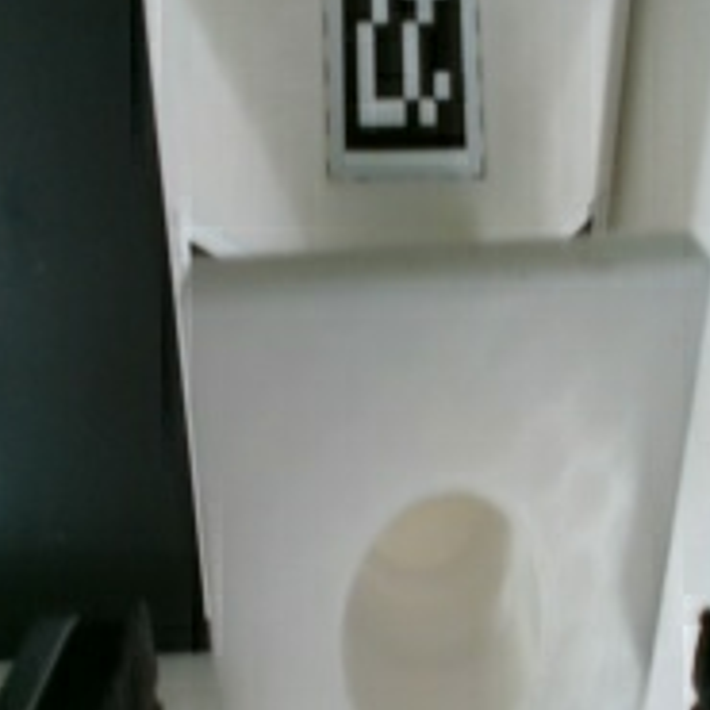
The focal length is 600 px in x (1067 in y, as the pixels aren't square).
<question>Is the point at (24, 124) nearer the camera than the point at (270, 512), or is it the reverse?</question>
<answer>the point at (270, 512)</answer>
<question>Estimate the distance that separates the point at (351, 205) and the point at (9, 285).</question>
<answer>approximately 7.2 cm</answer>
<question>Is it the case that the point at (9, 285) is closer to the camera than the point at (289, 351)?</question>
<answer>nope</answer>
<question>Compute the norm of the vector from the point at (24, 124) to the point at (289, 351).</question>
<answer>approximately 7.6 cm</answer>
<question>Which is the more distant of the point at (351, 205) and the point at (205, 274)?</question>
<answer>the point at (351, 205)</answer>
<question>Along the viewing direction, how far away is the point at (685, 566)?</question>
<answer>approximately 11.7 cm</answer>
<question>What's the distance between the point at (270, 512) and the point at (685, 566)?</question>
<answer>approximately 8.6 cm</answer>
